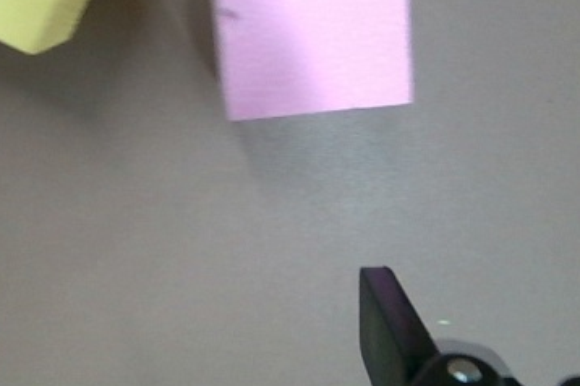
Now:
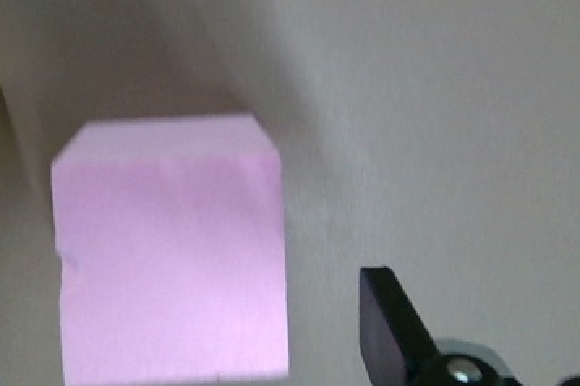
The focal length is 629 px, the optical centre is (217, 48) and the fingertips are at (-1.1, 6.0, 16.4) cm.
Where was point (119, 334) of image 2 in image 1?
[272, 73]
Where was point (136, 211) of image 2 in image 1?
out of view
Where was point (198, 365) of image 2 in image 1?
[337, 98]
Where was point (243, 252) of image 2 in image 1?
[373, 5]
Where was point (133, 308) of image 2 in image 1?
[283, 51]
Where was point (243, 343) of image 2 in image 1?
[373, 80]
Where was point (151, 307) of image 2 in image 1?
[298, 50]
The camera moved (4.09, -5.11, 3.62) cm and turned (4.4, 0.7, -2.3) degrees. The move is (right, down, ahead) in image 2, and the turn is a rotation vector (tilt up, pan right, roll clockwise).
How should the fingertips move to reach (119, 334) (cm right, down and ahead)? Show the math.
In image 1: (272, 73)
Lens distortion: small
Corrected for the turn = (272, 73) rotated by (-4.4, -0.7, 2.3) degrees = (263, 124)
Disparity in y = 124 - 334 = -210 px
Pixels from centre = 124 - 48 = 76 px
Depth = (focal length * move down - pixels from centre * move ahead) / disparity = (629 * (-5.11) - 76 * 3.62) / (-210) = (-3214.19 - 275.12) / (-210) = -3489.31 / (-210) = 16.6 cm
Right of the camera = (x - centre x) * depth / focal length = (119 - 217) * 16.6 / 629 = -2.6 cm
Down from the camera = (y - centre y) * depth / focal length = (334 - 48) * 16.6 / 629 = 7.5 cm
Offset = (right, down, depth) - fingertips = (-2.6, 7.5, 16.6) - (-1.1, 6.0, 16.4) = (-1.5, 1.5, 0.2) cm
Between the fingers? maybe
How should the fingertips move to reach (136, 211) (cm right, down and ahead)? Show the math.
In image 1: out of view, so can't triangulate
Depth by eye: about 16.5 cm
Right of the camera = (x - centre x) * depth / focal length = (136 - 217) * 16.5 / 629 = -2.1 cm
Down from the camera = (y - centre y) * depth / focal length = (211 - 48) * 16.5 / 629 = 4.3 cm
Offset = (right, down, depth) - fingertips = (-2.1, 4.3, 16.5) - (-1.1, 6.0, 16.4) = (-1.0, -1.7, 0.1) cm
Between the fingers? maybe
